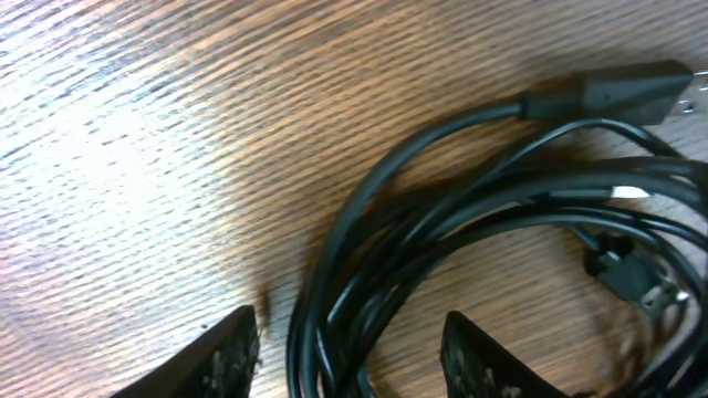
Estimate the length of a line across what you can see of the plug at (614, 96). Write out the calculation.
Real size ≈ 1.3 cm
Endpoints: (611, 67), (617, 119)
Size in pixels = √((617 - 611)² + (119 - 67)²) = 52 px
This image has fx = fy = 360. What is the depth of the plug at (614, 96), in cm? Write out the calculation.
Depth = focal length × real size / size in pixels = 360 × 1.3 / 52 = 9.0 cm
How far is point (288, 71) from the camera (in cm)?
8.3
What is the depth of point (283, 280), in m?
0.100
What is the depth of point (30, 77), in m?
0.078
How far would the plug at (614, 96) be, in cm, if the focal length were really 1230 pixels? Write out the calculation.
Depth = focal length × real size / size in pixels = 1230 × 1.3 / 52 = 30.8 cm
